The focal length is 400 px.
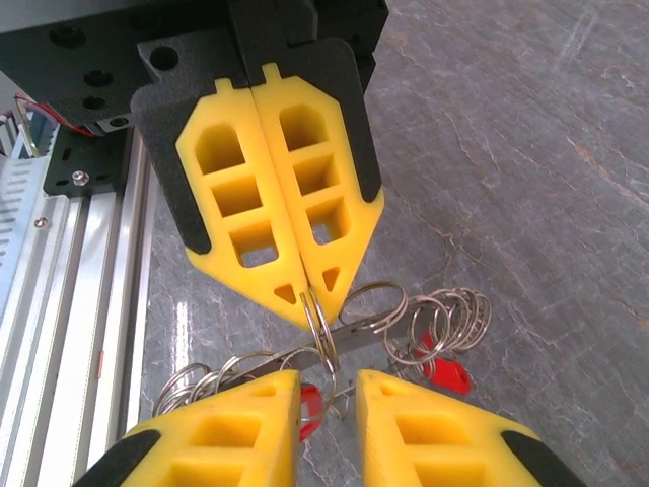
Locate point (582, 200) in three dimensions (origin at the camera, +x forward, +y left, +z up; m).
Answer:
(0.336, -0.217, 0.034)

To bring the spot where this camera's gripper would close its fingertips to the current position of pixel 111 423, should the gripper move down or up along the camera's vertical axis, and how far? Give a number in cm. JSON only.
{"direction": "down", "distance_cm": 8.5}

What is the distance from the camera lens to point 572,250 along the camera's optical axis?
311 mm

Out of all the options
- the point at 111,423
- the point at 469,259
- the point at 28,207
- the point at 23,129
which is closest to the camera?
the point at 111,423

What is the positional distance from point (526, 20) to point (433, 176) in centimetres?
28.4

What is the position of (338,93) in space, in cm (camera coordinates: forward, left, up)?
(9.8, -0.2, 3.6)

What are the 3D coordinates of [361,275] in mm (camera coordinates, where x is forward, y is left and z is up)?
(306, -25, -27)

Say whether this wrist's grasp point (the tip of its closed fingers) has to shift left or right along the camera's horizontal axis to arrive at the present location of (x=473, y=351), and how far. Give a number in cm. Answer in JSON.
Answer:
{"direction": "right", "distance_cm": 9.9}

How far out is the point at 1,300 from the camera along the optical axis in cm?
30.3

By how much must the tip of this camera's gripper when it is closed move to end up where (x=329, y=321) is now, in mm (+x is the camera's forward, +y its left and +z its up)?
(12, 0, 14)

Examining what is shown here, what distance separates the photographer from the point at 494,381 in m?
0.262

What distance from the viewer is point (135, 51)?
9.6 cm

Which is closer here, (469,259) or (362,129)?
(362,129)

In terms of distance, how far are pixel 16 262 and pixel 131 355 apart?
137mm

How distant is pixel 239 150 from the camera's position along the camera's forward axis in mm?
100

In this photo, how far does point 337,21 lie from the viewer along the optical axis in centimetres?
12.3

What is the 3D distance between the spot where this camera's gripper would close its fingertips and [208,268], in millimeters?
41

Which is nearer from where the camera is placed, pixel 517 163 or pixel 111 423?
pixel 111 423

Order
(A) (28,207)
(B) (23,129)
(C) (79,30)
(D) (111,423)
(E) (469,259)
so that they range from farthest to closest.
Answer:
(B) (23,129) → (A) (28,207) → (E) (469,259) → (D) (111,423) → (C) (79,30)

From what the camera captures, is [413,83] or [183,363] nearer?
[183,363]

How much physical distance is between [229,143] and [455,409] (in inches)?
3.01

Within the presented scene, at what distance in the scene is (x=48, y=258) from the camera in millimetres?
321

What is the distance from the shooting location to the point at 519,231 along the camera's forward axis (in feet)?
1.056

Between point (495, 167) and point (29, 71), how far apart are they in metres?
0.347

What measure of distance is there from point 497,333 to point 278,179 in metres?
0.239

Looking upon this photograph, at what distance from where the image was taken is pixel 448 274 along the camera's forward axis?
304mm

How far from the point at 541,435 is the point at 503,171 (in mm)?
215
